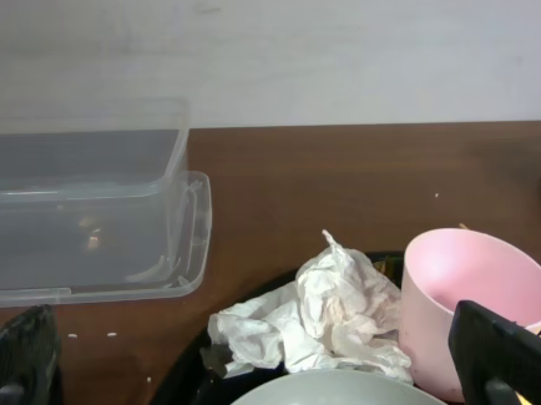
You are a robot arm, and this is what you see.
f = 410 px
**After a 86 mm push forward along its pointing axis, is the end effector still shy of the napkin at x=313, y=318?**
Yes.

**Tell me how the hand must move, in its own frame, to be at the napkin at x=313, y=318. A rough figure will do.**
You'd move 4 cm to the right, 12 cm down and 12 cm forward.

